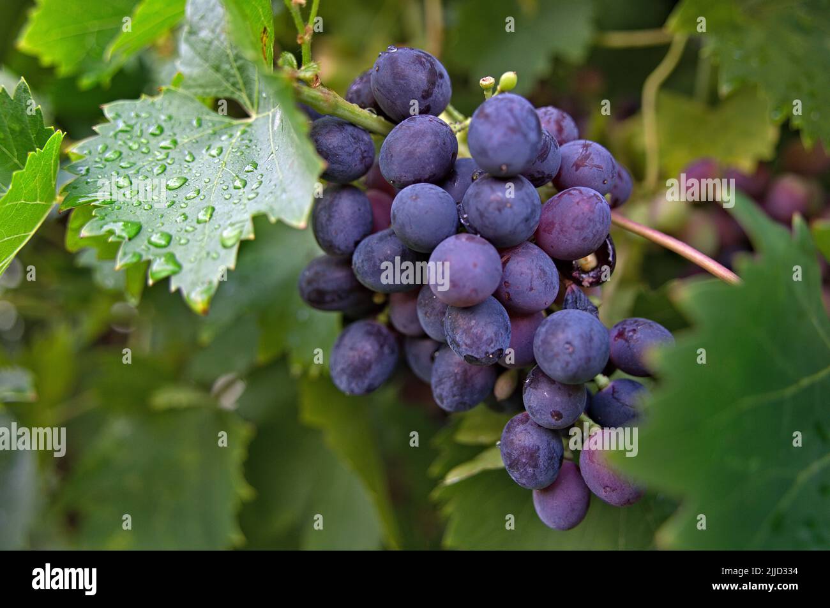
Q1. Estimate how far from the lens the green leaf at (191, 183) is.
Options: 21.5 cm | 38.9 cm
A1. 21.5 cm

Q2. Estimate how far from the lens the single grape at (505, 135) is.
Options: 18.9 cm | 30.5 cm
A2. 18.9 cm

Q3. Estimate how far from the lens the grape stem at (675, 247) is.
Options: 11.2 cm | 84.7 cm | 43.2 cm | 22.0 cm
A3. 22.0 cm

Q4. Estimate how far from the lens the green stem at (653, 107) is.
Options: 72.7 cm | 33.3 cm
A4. 33.3 cm

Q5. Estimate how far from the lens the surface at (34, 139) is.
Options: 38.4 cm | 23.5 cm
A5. 23.5 cm

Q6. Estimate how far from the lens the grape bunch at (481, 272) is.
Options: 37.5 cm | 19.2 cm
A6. 19.2 cm

